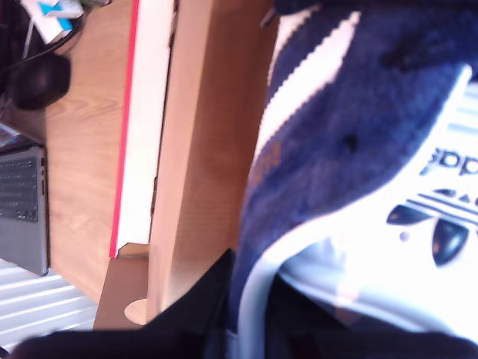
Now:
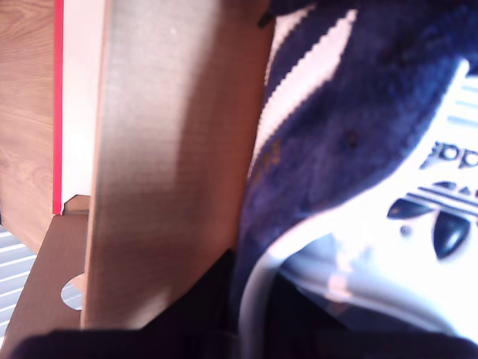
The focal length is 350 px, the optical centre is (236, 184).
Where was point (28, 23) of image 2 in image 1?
[91, 110]
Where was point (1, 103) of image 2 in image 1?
[60, 167]
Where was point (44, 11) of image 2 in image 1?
[106, 103]
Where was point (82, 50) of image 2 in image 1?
[141, 137]
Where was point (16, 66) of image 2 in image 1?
[78, 140]
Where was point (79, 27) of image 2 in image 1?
[140, 122]
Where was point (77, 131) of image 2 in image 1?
[133, 192]
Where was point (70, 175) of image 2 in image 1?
[125, 225]
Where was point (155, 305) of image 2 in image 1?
hidden
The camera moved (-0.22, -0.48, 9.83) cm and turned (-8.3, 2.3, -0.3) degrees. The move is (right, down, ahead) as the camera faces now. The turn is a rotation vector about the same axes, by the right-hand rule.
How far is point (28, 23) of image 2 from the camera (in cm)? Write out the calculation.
Match in image 1: (91, 110)
Lens distortion: small
With the camera's turn undone = (91, 110) rotated by (8.3, -2.3, 0.3) degrees = (68, 52)
Disparity in x = 68 - 28 = 40 px
Pixels from centre = 68 - 236 = -168 px
Depth = (focal length * move right - pixels from centre * move ahead) / disparity = (350 * (-0.22) - (-168) * 9.83) / 40 = (-77 - (-1651.44)) / 40 = 1574.44 / 40 = 39.4 cm
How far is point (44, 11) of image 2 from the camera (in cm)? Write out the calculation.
Match in image 1: (106, 103)
Lens distortion: small
With the camera's turn undone = (106, 103) rotated by (8.3, -2.3, 0.3) degrees = (84, 45)
Disparity in x = 84 - 44 = 40 px
Pixels from centre = 84 - 236 = -152 px
Depth = (focal length * move right - pixels from centre * move ahead) / disparity = (350 * (-0.22) - (-152) * 9.83) / 40 = (-77 - (-1494.16)) / 40 = 1417.16 / 40 = 35.4 cm
